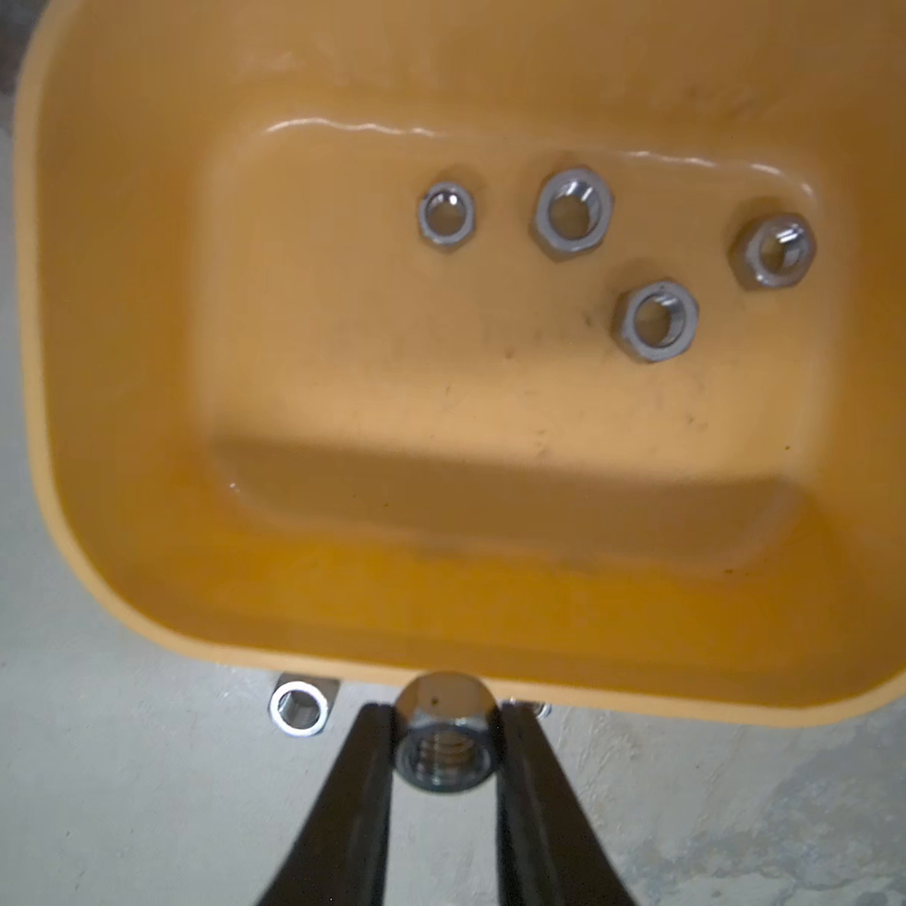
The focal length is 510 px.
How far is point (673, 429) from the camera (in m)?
0.189
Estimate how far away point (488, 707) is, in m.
0.089
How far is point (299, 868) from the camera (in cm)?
6.1
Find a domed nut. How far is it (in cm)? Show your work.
Location: (447, 712)
Edge pixels: (395, 732), (496, 732)
Span in pixels = 496 - 395 = 101 px
Actual span ≈ 1.7 cm
Distance = focal length × actual span / span in pixels = 510 × 1.7 / 101 = 8.6 cm
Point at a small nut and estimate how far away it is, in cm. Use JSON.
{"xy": [774, 250], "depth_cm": 17.3}
